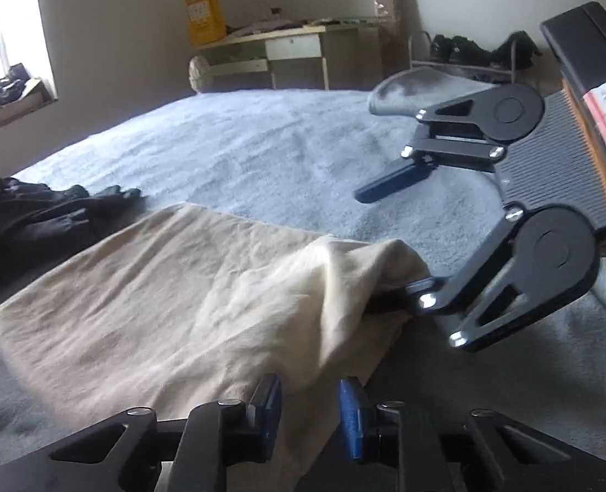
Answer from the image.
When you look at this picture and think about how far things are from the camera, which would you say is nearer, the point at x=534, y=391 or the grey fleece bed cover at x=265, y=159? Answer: the point at x=534, y=391
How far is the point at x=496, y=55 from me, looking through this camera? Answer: 1377 mm
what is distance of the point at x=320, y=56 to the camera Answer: 1547 mm
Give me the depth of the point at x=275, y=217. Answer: 411 mm
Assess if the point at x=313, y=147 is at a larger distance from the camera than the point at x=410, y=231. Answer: yep
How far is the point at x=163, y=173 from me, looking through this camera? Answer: 586 mm
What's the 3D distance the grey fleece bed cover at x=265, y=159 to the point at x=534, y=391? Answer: 458 mm
